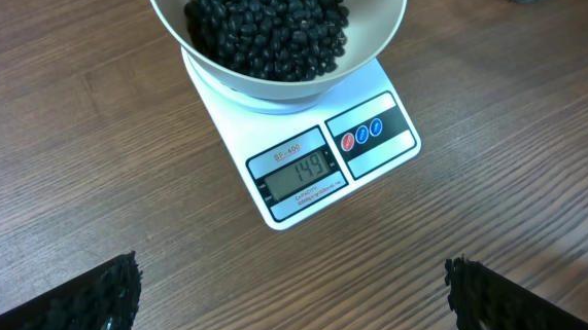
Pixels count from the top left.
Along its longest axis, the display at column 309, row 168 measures 5.0cm.
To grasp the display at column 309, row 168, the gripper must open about 2.1cm.
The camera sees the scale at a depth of 27.4cm.
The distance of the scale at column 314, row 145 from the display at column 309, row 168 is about 1.9cm.
